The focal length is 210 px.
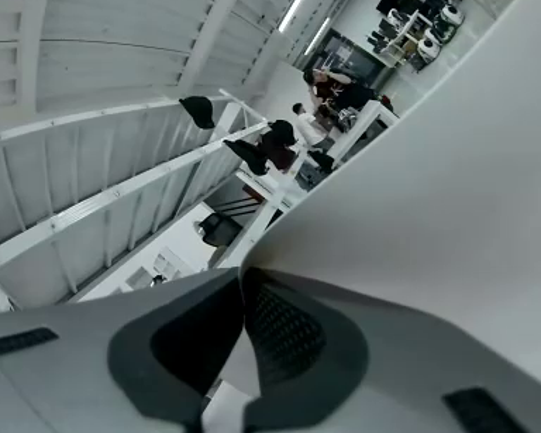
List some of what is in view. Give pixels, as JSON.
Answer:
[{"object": "pale cloth", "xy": [530, 161]}]

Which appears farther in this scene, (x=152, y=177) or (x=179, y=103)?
(x=179, y=103)

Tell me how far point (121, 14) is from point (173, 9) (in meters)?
0.54

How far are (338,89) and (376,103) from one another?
1.927 ft

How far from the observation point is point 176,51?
167.8 cm

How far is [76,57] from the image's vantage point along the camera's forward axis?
913 mm

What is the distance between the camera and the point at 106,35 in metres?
0.97

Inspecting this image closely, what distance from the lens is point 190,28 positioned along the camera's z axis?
1568mm

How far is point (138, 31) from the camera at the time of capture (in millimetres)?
1167

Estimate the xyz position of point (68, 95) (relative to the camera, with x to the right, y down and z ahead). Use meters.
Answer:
(-1.628, -0.884, 1.080)

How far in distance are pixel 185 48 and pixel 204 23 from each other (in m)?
0.37

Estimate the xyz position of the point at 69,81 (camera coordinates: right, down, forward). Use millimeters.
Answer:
(-1564, -964, 1006)

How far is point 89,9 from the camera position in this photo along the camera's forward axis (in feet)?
2.31

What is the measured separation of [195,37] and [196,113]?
1.55 metres

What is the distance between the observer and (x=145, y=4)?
3.299 ft

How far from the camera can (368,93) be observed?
1.95 metres

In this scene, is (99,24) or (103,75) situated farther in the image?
(103,75)
